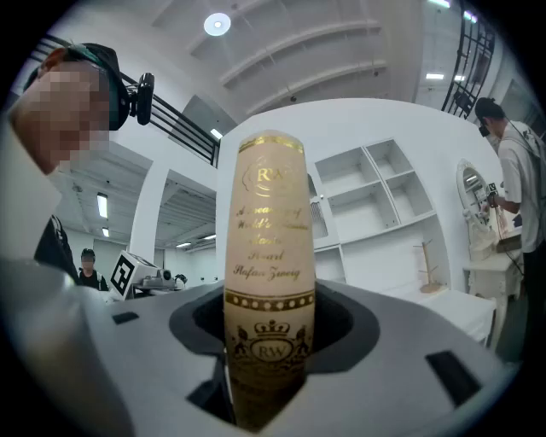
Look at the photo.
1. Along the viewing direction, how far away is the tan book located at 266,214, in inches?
approx. 3.0 inches
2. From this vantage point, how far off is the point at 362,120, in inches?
approx. 42.6 inches
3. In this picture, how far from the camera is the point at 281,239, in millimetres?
approx. 72 millimetres
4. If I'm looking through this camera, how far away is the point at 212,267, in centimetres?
approx. 460.1 centimetres
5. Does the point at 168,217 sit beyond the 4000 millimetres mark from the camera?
nope
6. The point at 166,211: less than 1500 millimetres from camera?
nope
